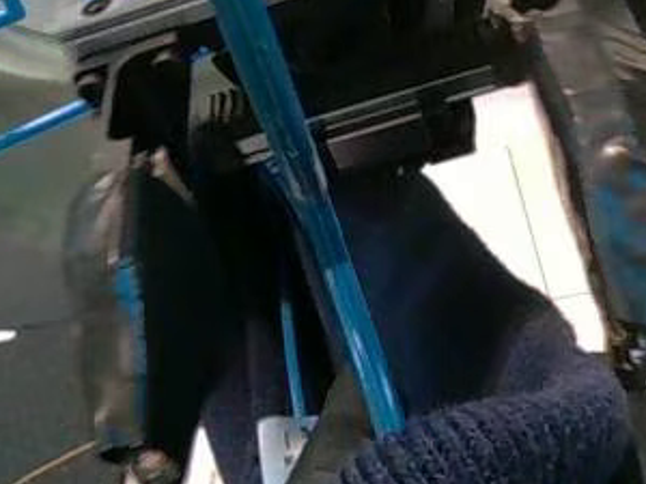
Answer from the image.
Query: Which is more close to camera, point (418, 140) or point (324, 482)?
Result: Point (324, 482) is the nearer one.
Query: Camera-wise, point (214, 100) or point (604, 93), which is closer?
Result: Point (604, 93) is the nearer one.
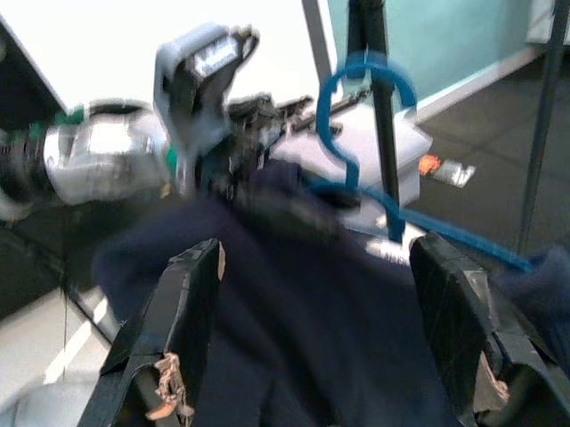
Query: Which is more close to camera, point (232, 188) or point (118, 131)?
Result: Point (232, 188) is the nearer one.
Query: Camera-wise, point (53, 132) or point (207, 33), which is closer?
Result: Point (207, 33) is the nearer one.
